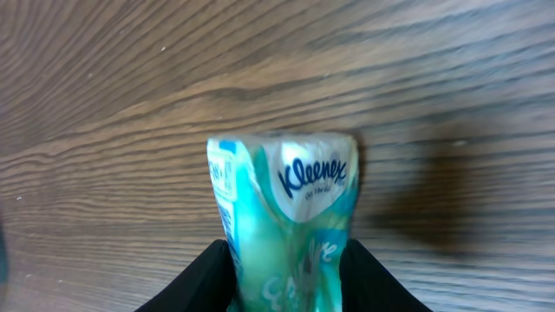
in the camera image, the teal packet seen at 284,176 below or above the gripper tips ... above
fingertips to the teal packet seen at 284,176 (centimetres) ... 3.4
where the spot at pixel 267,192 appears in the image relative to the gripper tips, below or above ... above
